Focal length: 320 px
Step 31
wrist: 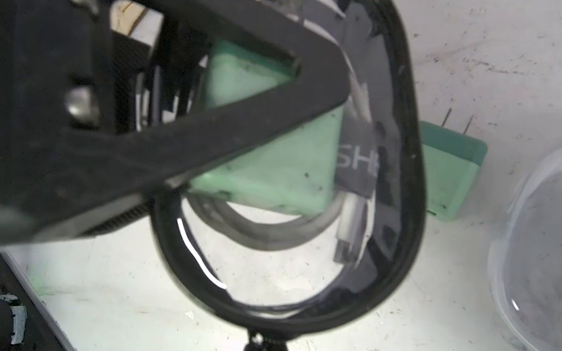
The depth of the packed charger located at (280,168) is 8.6 centimetres.
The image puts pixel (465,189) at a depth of 18.4 centimetres.
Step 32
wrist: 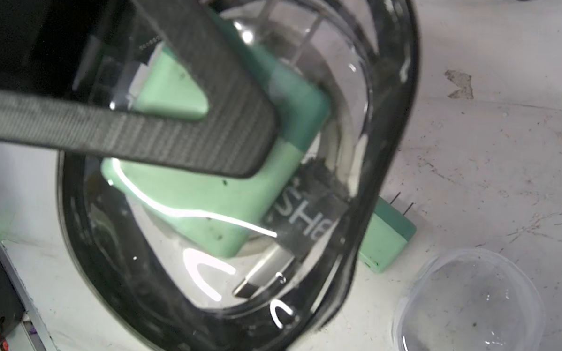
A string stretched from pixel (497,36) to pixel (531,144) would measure 10.6 centimetres.
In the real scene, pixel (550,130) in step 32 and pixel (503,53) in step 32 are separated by 8.0 centimetres, point to point.
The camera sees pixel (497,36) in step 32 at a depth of 31.9 centimetres.
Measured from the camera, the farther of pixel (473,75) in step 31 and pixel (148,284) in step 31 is pixel (148,284) in step 31.
